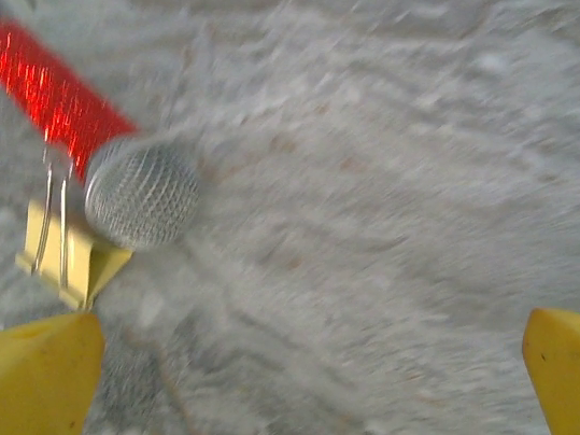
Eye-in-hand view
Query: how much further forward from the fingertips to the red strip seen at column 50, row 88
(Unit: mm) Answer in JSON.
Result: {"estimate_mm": 164}
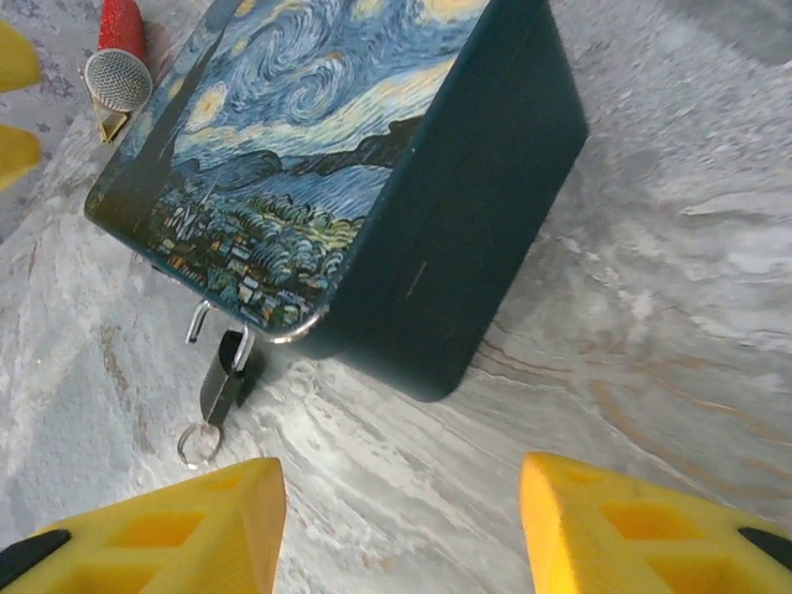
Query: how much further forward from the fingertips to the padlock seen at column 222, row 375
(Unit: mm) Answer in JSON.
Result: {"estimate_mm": 102}
